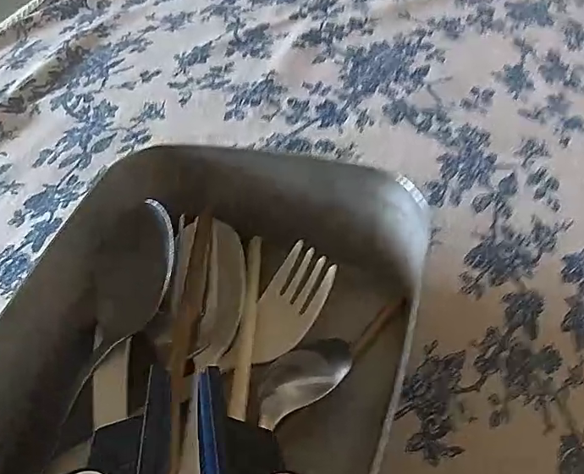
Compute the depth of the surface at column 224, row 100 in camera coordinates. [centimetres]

About 31.3 centimetres.

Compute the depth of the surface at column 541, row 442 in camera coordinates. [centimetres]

About 16.1 centimetres.

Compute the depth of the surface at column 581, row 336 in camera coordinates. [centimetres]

About 18.9 centimetres.

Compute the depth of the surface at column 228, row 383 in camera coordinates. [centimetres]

About 17.5 centimetres.

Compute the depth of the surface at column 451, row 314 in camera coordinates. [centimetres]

About 20.2 centimetres.

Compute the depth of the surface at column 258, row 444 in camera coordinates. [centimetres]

About 9.6 centimetres.

